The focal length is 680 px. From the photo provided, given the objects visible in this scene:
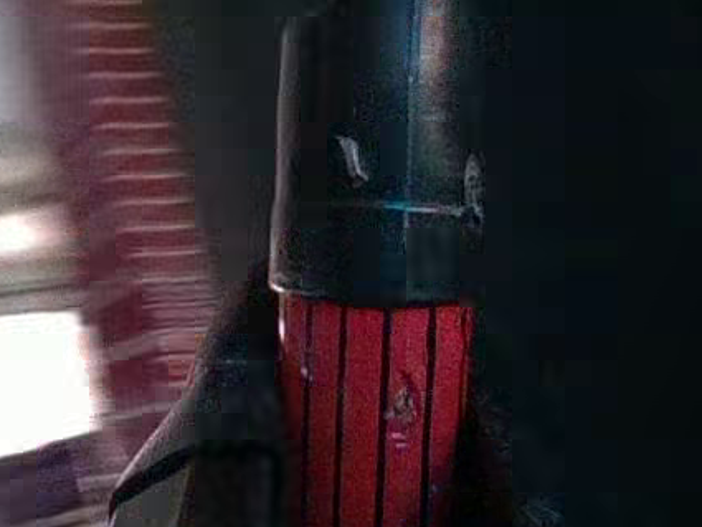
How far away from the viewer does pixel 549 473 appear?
2.40 inches

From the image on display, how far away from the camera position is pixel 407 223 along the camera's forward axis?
0.064 meters

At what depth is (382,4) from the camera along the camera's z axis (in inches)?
2.52

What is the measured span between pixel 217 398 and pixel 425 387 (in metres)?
0.020

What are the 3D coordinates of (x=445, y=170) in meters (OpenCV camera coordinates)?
(0.009, -0.009, 0.065)

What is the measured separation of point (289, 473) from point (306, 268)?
21mm

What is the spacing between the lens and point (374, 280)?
0.210ft

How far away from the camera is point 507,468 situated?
6.1cm

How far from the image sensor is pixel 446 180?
6.5cm

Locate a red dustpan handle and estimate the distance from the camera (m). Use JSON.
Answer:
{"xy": [374, 491], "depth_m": 0.065}

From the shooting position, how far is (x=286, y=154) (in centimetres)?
6.8

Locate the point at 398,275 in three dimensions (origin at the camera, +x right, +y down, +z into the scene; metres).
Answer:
(0.004, 0.001, 0.064)

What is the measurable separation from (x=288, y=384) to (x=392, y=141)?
0.026 meters

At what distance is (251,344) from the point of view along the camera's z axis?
7.0cm
